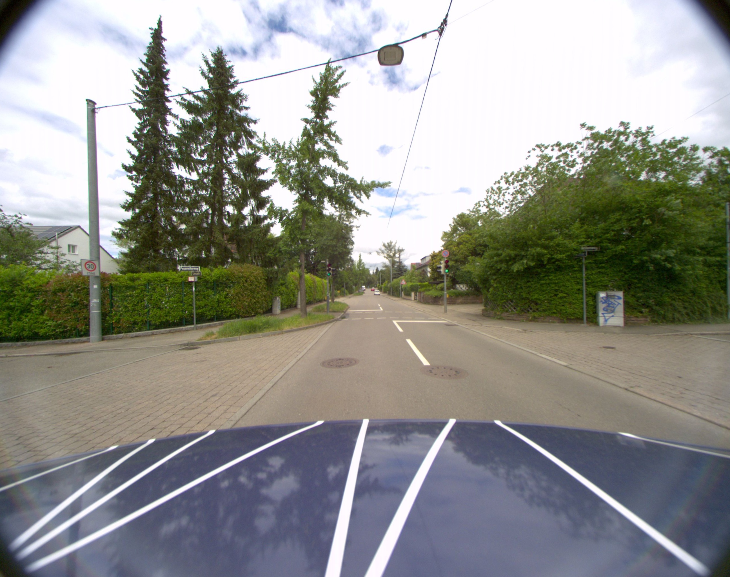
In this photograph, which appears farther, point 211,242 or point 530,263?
point 211,242

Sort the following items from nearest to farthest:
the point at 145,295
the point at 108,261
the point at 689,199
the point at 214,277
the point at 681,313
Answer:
1. the point at 689,199
2. the point at 681,313
3. the point at 145,295
4. the point at 214,277
5. the point at 108,261

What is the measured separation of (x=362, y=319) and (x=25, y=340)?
14.0 metres

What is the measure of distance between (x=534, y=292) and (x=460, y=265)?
45.5 ft

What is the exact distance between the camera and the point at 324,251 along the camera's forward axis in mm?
21083

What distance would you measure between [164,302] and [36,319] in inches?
175

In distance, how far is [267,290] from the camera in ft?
50.0

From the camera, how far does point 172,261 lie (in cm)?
1303

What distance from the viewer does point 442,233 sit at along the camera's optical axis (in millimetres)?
25346

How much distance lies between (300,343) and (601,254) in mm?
11009

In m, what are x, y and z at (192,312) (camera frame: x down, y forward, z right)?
(0.93, 11.18, -7.60)

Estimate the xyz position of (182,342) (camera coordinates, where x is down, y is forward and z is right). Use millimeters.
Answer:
(1881, 9480, -6809)

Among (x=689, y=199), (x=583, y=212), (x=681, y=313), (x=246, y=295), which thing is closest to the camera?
(x=689, y=199)

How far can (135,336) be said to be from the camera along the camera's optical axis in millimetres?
10228

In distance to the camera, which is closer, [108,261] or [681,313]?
[681,313]

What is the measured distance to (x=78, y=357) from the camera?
836cm

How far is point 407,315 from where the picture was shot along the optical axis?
16371mm

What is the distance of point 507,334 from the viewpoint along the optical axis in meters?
9.06

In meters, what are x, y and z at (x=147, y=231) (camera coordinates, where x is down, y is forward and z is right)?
(-2.80, 11.99, -10.26)

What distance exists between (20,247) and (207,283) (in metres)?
9.95

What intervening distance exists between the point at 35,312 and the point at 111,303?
2708 mm

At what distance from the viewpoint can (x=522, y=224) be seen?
418 inches

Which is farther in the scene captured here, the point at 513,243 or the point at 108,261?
the point at 108,261
